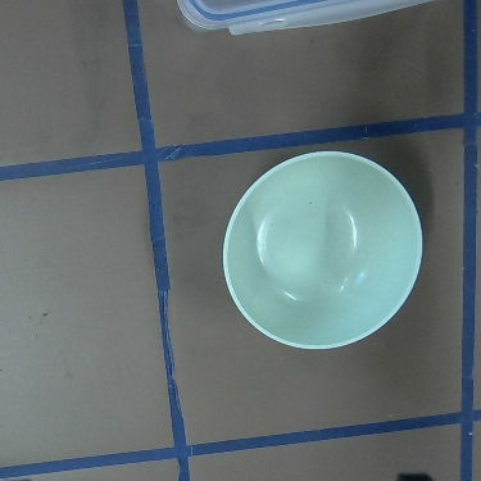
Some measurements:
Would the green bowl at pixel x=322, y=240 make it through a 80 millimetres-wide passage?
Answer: No
